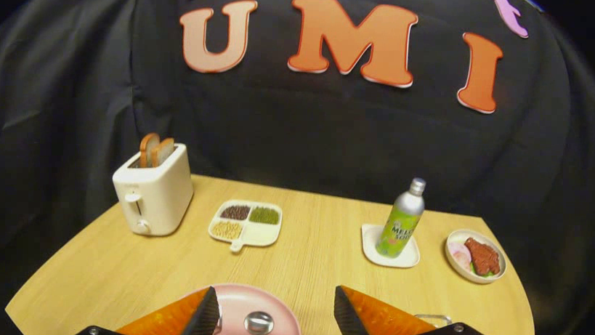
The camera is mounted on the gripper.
Question: For this image, determine the depth of the point at x=172, y=179. (in cm)
Answer: 45.0

Question: camera to the point at x=208, y=220 distance pls
(in cm)
Answer: 53.4

Question: Straight-line distance, the point at x=379, y=312 to the point at x=364, y=139? (in cm)
Answer: 63.8

Question: Tell me the distance from the viewpoint to the point at x=257, y=273. (in cm)
Answer: 39.0

